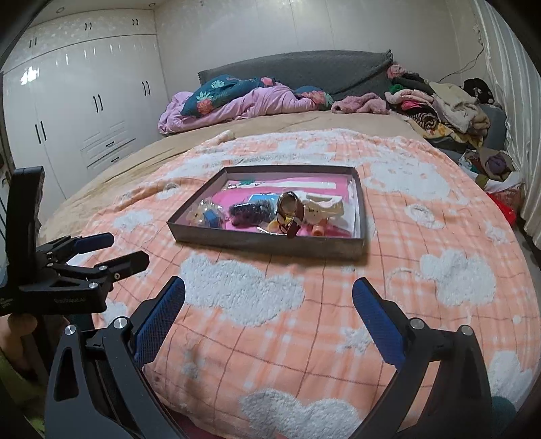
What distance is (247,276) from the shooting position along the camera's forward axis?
0.266 meters

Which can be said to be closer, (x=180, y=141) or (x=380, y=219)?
(x=380, y=219)

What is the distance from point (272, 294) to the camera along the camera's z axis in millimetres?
237

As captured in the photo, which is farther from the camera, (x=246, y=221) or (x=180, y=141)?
(x=180, y=141)

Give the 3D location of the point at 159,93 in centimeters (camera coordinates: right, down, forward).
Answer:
(-156.0, -183.9, 222.8)

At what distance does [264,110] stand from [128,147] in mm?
1794

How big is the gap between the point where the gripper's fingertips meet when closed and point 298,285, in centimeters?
12.4

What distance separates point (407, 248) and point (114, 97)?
2.859 meters

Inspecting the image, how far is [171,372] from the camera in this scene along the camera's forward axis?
0.177 meters

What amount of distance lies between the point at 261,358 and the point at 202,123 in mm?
1697

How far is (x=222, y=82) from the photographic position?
142.1 centimetres

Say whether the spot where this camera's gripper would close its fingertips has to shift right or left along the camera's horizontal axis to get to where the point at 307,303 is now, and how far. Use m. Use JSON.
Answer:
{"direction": "right", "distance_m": 0.042}

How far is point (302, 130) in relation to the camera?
2.889 feet

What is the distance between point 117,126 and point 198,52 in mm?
1378

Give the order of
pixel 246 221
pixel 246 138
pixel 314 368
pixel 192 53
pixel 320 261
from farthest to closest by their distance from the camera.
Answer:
pixel 192 53 → pixel 246 138 → pixel 246 221 → pixel 320 261 → pixel 314 368

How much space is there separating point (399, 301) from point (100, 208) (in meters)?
0.818

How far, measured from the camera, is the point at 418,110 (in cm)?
108.9

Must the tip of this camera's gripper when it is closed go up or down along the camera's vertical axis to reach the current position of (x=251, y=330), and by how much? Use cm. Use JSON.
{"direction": "down", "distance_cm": 8.1}

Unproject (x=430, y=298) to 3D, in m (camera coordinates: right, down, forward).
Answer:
(0.192, 0.091, 0.178)

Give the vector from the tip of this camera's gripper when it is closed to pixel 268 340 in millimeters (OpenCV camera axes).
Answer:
(-1, 87, 61)

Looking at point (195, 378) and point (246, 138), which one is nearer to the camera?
point (195, 378)

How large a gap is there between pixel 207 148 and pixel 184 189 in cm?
36.3

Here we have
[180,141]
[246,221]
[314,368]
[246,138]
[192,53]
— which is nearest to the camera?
[314,368]

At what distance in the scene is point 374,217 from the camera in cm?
30.7

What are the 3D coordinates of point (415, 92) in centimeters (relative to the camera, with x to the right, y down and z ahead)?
(112.7, -99.6, 105.2)

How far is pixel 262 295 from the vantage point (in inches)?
9.36

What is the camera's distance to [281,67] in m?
1.701
